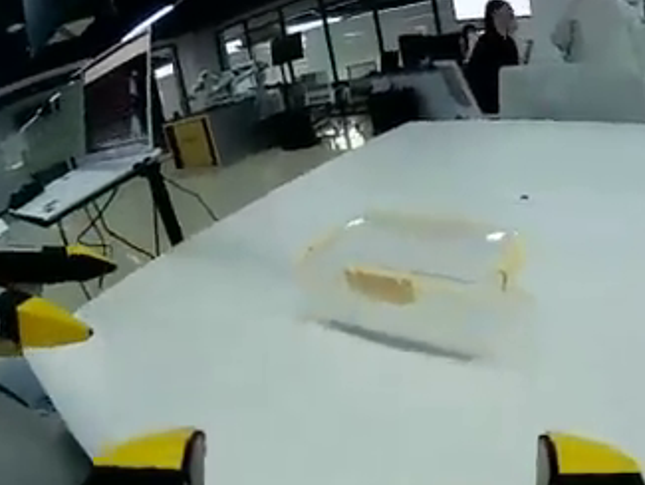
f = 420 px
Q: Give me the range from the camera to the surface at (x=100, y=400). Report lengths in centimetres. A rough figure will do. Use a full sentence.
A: The surface at (x=100, y=400) lies at roughly 35 cm from the camera.
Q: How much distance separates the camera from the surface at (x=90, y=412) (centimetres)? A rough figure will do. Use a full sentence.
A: The distance from the camera to the surface at (x=90, y=412) is 33 cm.
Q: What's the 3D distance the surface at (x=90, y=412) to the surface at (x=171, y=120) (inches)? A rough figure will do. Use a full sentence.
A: The segment joining the surface at (x=90, y=412) and the surface at (x=171, y=120) has a length of 211 in.
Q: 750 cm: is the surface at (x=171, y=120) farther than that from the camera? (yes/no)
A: No.
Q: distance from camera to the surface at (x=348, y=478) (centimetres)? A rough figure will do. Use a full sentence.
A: The estimated depth of the surface at (x=348, y=478) from the camera is 23 cm.
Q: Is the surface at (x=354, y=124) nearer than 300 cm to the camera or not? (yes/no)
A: No.
